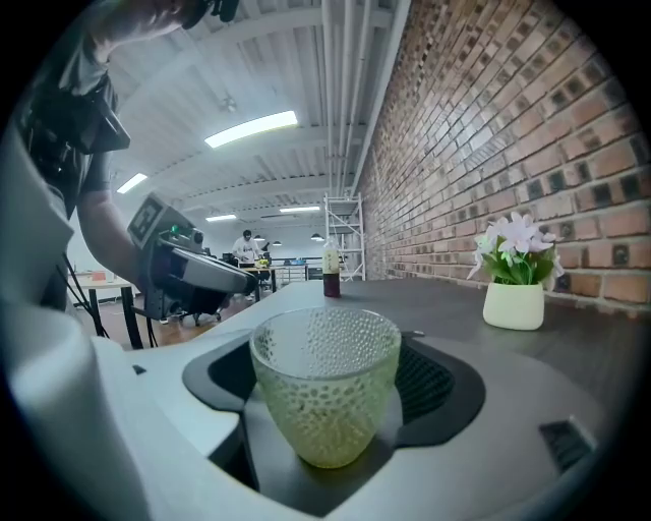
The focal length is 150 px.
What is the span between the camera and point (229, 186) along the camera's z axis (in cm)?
368.2

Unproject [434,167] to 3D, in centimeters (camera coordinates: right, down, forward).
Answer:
(56.9, -46.7, 63.2)

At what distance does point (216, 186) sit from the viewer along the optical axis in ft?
11.51

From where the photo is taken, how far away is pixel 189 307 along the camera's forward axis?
0.17 m

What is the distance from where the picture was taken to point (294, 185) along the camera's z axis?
3.67 metres

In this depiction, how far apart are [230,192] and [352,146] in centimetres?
345.3

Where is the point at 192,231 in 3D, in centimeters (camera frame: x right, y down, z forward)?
(-20.1, -3.8, 18.8)

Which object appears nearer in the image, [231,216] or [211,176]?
[211,176]

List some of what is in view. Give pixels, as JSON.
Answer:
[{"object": "dimpled yellow-green glass cup", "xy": [322, 392]}]

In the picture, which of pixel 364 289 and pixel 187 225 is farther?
pixel 364 289

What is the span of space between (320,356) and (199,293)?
18.3 cm

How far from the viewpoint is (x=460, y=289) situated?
1.521 ft

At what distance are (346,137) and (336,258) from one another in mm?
2141

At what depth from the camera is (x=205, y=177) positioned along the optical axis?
295.1cm

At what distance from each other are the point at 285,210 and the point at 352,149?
263.9 cm

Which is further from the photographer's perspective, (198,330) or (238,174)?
(238,174)

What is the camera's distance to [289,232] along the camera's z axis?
4.93 meters

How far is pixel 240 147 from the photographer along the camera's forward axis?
2.09 m
